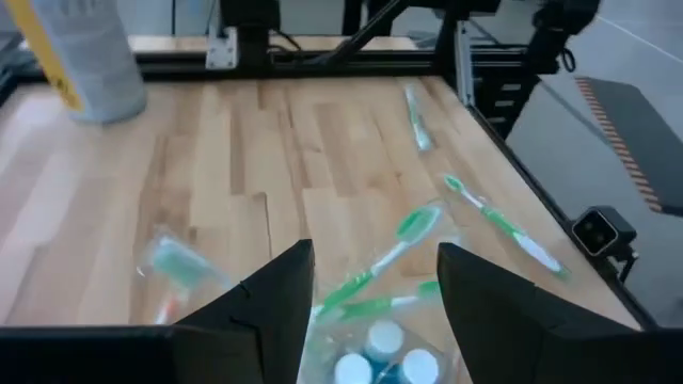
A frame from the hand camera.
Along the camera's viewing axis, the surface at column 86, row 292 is 13 inches out.
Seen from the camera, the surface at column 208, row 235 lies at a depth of 15 inches.
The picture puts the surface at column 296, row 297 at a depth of 3 inches.
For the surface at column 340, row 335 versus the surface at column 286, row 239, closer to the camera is the surface at column 340, row 335.
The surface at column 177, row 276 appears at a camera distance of 13 inches.
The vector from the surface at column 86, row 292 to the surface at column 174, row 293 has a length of 3 inches.
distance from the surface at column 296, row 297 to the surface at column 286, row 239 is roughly 12 inches
